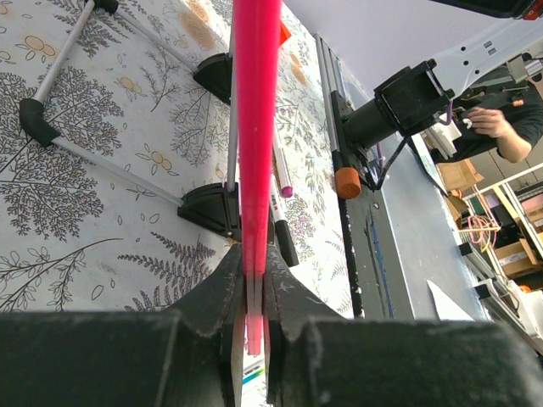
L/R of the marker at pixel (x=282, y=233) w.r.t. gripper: right
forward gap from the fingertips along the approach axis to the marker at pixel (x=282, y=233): 98 millimetres
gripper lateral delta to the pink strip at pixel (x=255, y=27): right: 2 millimetres
